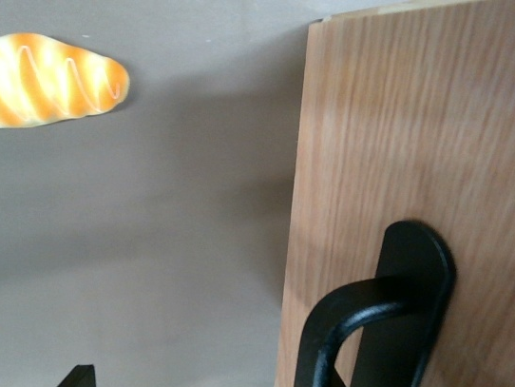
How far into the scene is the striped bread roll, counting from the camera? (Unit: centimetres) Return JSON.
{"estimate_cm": 25.6}
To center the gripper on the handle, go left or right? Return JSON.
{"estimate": "right"}
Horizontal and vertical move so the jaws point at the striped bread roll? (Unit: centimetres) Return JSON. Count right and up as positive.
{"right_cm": -12.9, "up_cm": 14.1}
